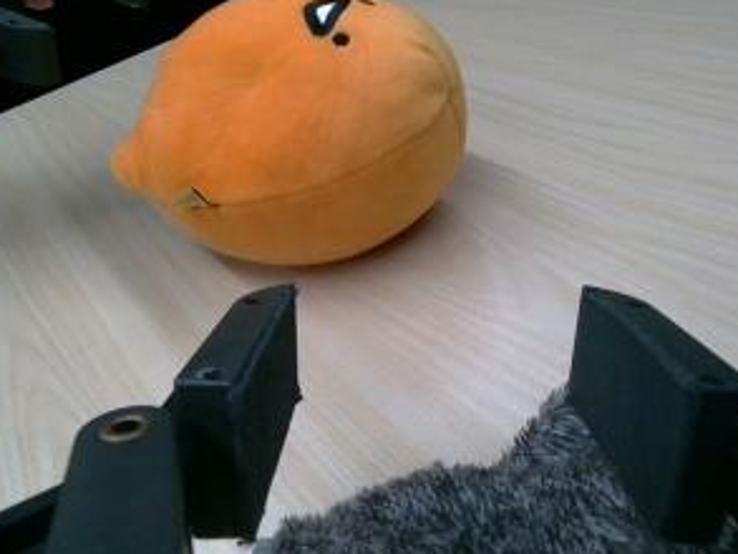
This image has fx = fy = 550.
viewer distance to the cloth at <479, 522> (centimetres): 13.0
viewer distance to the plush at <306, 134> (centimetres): 19.5
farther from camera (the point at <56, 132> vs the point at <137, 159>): point at <56, 132>
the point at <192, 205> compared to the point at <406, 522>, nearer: point at <406, 522>
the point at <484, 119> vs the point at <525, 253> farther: point at <484, 119>
